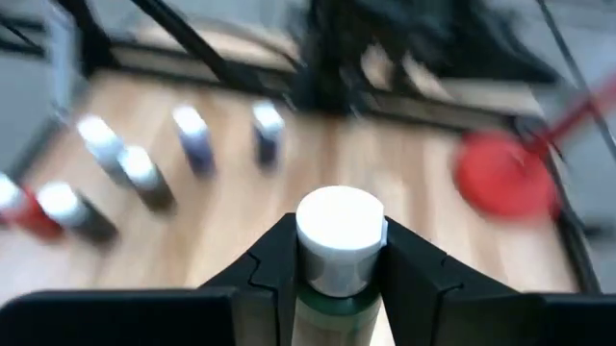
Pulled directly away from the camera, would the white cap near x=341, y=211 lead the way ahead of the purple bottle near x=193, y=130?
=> no
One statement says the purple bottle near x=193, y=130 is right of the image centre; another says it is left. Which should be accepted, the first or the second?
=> the second
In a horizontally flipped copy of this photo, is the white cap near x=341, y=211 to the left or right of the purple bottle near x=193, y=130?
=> left
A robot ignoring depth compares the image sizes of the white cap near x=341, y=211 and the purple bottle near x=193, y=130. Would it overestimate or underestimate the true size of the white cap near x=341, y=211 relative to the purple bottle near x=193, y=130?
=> overestimate
